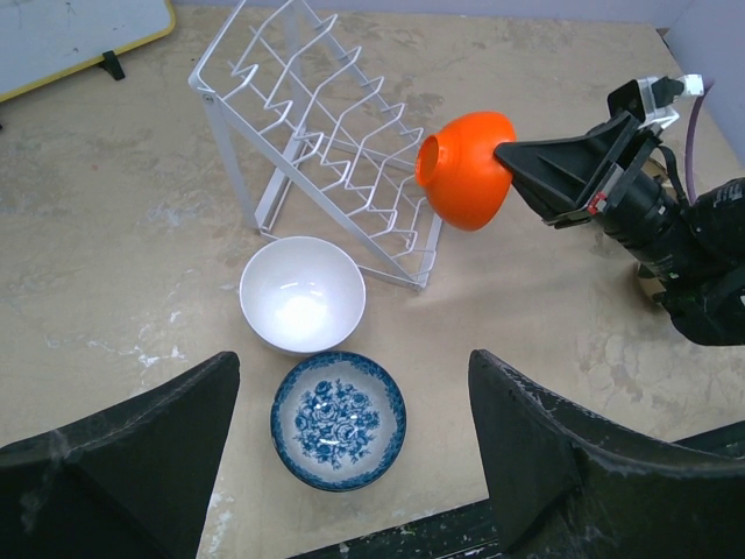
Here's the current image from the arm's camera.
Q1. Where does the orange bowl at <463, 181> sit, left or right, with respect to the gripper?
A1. right

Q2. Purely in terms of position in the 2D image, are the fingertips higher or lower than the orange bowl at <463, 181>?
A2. lower

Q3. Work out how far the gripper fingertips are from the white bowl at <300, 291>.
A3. 327 millimeters

